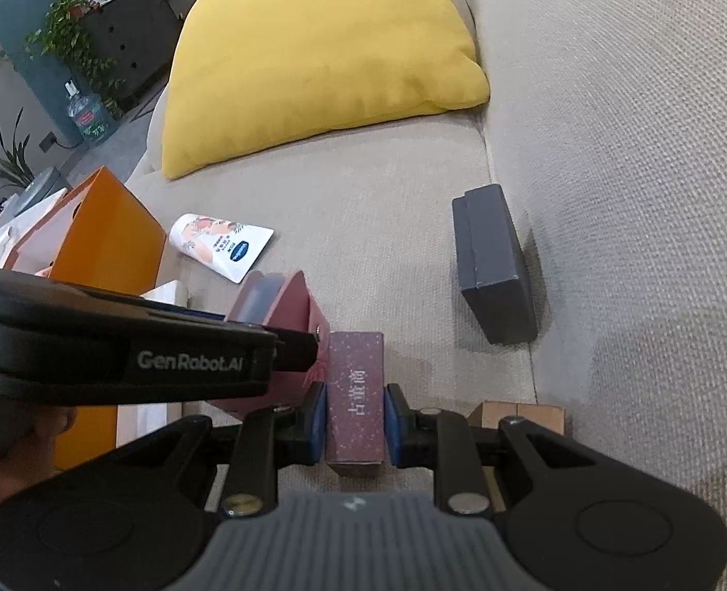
Q1. depth from camera for point column 75, row 163
Use millimetres. Just the number.
A1. 2053

Q2. Which is further off, point column 238, row 488 or point column 123, row 131?
A2. point column 123, row 131

Q3. Compared with point column 536, row 25, is point column 162, row 358 closer to the camera?
A3. yes

Q4. Judging from the image, how far is point column 536, row 25 from point column 123, row 131? Use millimetres. Just the number.
A4. 2716

Q5. Estimate the distance between the camera and point column 563, row 204. Use millimetres. Just the number.
A5. 196

Q6. What's the as-the-crow-flies distance from point column 563, row 204 to point column 376, row 142? Use millimetres. Just the number.
A6. 248

Q7. How far from the camera would you say point column 376, row 142 is? Use millimetres. Just the number.
A7. 391

